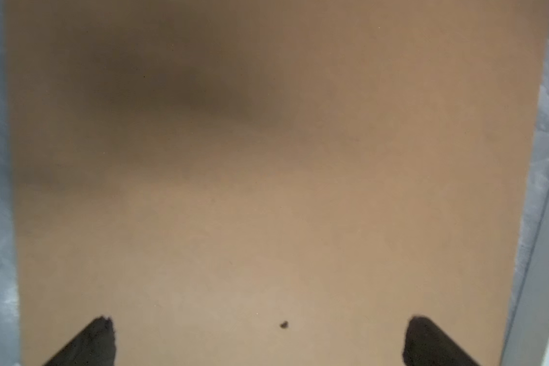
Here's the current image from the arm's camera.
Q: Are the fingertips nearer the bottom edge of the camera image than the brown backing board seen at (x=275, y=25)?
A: Yes.
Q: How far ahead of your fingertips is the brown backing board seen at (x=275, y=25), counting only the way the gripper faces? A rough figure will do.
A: The forward offset of the brown backing board seen at (x=275, y=25) from the gripper's fingertips along the tool axis is 10 cm.
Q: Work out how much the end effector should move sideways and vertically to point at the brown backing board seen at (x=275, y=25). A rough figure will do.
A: To face the brown backing board seen at (x=275, y=25) head-on, the hand should translate 1 cm to the right and 7 cm up.
